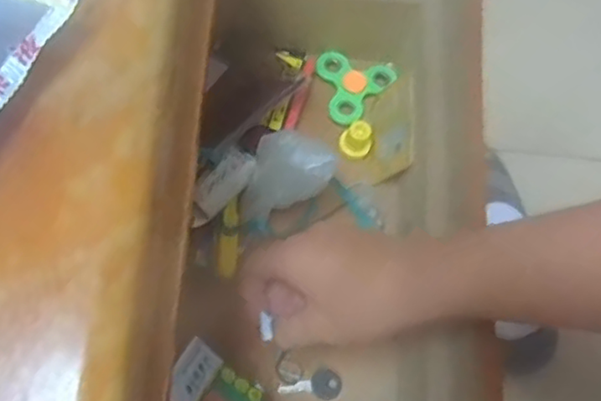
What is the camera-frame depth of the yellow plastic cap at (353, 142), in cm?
52.9
